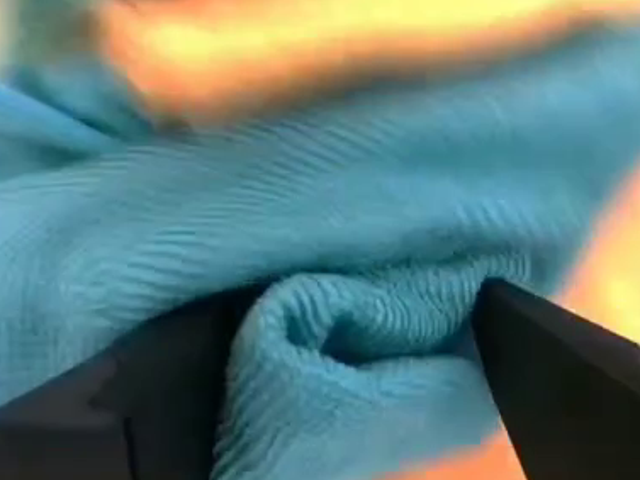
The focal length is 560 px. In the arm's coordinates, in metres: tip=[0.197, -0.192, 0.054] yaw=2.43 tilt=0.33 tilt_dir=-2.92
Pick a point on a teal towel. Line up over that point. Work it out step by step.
Teal towel: at (335, 173)
Spot straight below the gripper: (372, 301)
Error right in the picture ≈ -0.007 m
Error up in the picture ≈ 0.025 m
Picture right, in the arm's axes = (cos(yaw), sin(yaw)) = (cos(2.43), sin(2.43)) = (-0.757, 0.653)
Picture up, in the arm's axes = (-sin(yaw), cos(yaw)) = (-0.653, -0.757)
Move = error right × picture right + error up × picture up = -0.007 × (-0.757, 0.653) + 0.025 × (-0.653, -0.757) = (-0.011, -0.023) m
Target = tip + move = (0.197, -0.192) + (-0.011, -0.023) = (0.186, -0.215) m
Length of the move = √((-0.011)² + (-0.023)²) = 0.025 m
Lined up to begin with (within 0.02 m)? 0.025 ≥ 0.02, so no
